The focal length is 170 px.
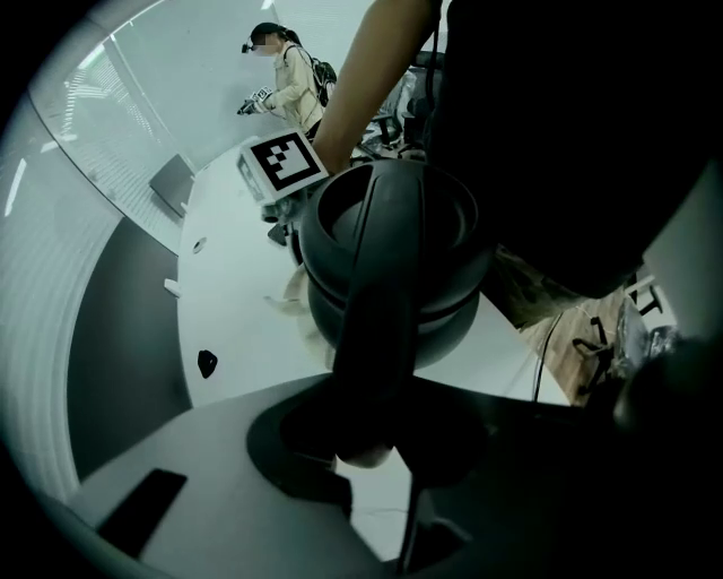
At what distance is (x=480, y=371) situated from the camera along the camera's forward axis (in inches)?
8.40

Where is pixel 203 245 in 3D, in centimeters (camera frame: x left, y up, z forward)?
(50.7, 14.3, 42.8)

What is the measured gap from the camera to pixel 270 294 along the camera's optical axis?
0.315 metres

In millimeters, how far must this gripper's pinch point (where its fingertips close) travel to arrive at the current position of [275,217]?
202

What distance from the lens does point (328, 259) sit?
9.2 centimetres

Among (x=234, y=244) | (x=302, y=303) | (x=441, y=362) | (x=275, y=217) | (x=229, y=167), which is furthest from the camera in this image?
(x=229, y=167)

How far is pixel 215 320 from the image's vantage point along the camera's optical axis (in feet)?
1.011

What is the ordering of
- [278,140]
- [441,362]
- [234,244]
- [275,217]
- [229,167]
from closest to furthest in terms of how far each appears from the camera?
[278,140]
[275,217]
[441,362]
[234,244]
[229,167]

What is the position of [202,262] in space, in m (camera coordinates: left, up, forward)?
(0.465, 0.080, 0.394)

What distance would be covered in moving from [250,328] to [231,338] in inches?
2.07

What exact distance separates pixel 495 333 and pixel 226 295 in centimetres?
53.6

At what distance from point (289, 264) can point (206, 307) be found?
243 mm

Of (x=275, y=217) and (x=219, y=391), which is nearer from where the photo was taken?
(x=275, y=217)

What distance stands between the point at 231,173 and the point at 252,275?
0.798 m

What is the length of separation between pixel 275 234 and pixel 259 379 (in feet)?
1.003

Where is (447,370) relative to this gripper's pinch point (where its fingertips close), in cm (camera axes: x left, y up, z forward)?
(-12.1, -6.5, 11.3)

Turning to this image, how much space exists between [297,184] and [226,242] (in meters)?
0.427

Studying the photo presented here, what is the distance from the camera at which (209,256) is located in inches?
15.77

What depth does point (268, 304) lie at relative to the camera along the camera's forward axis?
30.6 centimetres

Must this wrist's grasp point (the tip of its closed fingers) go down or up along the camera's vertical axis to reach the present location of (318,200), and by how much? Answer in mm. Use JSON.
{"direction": "up", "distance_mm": 111}

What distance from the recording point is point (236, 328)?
294 mm

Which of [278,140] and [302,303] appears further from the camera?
[302,303]

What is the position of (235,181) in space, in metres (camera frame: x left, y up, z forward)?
(0.569, 0.494, 0.596)

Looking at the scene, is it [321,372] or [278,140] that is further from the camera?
[321,372]

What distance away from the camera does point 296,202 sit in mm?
169

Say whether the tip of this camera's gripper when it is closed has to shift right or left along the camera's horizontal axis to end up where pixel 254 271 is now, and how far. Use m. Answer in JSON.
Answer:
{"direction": "left", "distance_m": 0.245}

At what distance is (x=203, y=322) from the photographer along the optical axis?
12.20 inches
